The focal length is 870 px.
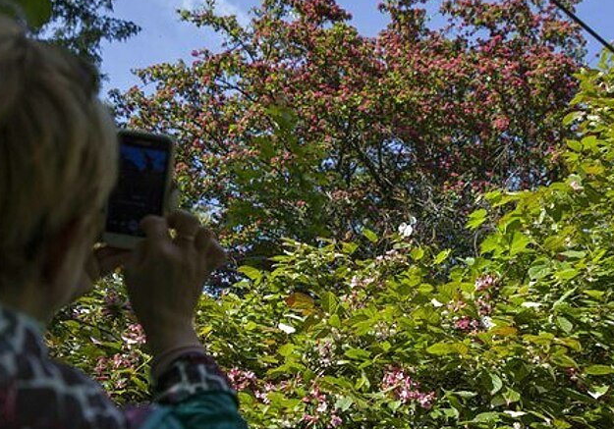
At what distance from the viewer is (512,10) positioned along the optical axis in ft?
32.2

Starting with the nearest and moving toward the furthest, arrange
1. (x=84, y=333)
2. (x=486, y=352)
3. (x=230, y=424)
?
(x=230, y=424), (x=486, y=352), (x=84, y=333)

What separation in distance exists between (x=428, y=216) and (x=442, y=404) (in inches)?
202

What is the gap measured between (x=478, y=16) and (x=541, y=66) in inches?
46.4

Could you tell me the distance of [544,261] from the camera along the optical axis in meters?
3.04

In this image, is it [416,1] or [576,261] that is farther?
[416,1]

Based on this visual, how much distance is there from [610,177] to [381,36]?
6.78 meters

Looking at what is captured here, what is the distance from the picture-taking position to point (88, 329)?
3.32m

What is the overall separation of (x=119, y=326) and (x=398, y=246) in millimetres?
1135

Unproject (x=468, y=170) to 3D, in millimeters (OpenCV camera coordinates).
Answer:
(1684, -462, 9137)

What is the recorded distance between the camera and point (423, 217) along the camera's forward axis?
26.0 feet

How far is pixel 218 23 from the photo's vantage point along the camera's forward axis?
386 inches

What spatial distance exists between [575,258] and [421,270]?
0.55 metres

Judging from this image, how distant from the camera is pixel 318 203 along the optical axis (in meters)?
3.70

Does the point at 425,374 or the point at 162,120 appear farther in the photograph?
the point at 162,120

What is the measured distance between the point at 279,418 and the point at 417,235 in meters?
3.81

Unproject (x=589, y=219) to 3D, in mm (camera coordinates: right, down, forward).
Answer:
(1047, 18, 3242)

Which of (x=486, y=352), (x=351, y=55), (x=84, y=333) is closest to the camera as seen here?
(x=486, y=352)

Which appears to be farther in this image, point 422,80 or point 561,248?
point 422,80

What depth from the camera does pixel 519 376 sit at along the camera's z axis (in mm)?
2667

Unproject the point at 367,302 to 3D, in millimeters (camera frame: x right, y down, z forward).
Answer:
(227, 330, 3260)

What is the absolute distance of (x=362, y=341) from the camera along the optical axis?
2975 millimetres

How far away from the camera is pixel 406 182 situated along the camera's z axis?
9.48 meters
